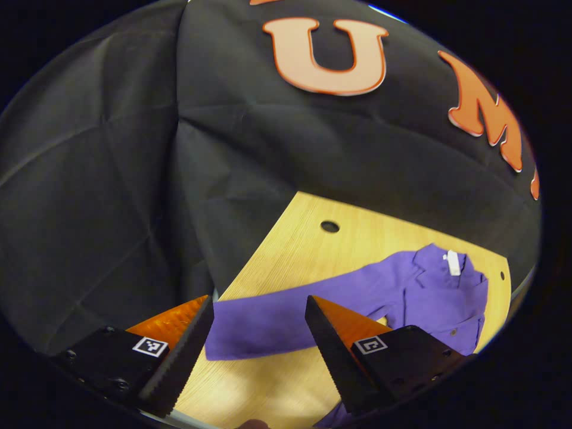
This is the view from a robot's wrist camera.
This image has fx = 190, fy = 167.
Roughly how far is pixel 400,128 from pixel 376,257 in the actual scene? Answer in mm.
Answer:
381 millimetres
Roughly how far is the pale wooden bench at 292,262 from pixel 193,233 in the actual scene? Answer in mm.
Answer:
474 millimetres
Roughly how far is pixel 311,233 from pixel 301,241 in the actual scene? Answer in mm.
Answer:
46 millimetres
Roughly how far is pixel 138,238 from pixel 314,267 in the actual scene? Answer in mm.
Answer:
514 millimetres
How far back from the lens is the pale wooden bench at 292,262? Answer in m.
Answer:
0.416 metres
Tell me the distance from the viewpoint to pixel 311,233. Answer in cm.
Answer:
50.8 centimetres
